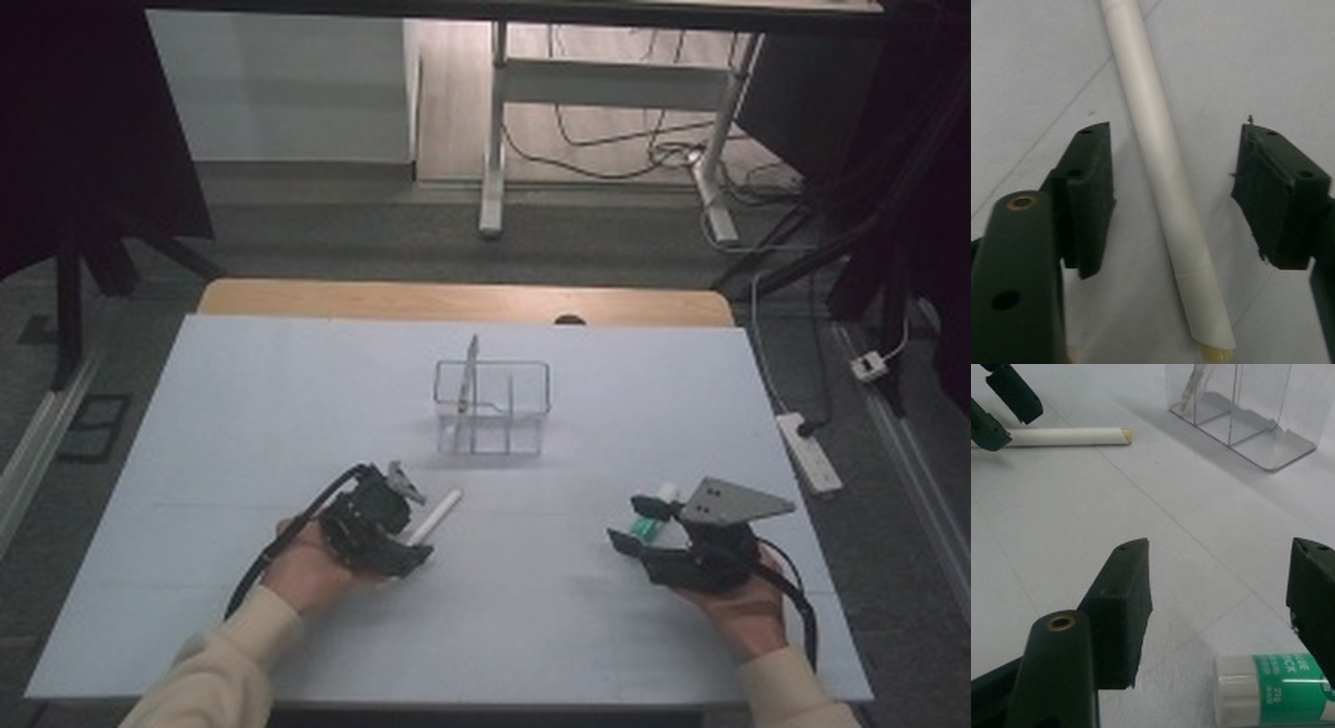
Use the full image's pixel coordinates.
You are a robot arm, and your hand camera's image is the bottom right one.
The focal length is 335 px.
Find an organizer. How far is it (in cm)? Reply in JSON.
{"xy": [1257, 403], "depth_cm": 21.5}
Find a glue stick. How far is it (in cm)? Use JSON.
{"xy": [1291, 688], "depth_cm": 11.7}
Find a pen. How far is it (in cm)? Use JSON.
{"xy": [1039, 436], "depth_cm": 25.5}
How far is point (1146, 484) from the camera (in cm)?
23.1
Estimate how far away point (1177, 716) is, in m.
0.134
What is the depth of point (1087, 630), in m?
0.067
